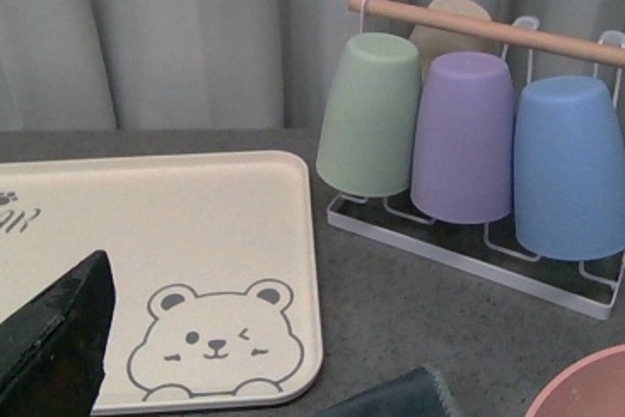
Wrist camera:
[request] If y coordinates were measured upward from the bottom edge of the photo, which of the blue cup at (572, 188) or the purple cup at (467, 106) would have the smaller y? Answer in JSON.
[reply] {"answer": "the blue cup"}
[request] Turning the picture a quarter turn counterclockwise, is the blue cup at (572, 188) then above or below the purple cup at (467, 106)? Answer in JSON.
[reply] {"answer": "above"}
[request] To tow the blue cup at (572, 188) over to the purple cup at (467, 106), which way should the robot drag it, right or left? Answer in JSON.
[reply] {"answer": "left"}
